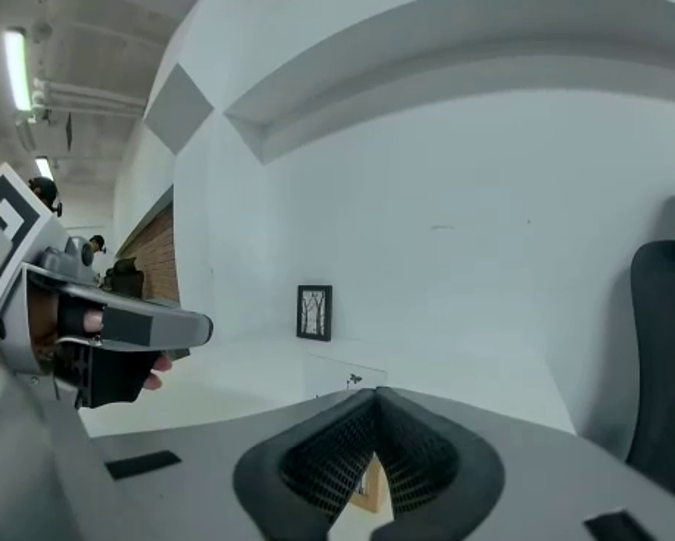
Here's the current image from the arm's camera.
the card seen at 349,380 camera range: 19 centimeters
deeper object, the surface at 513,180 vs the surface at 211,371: the surface at 211,371
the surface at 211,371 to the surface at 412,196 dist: 59 centimeters
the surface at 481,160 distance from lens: 36 centimeters
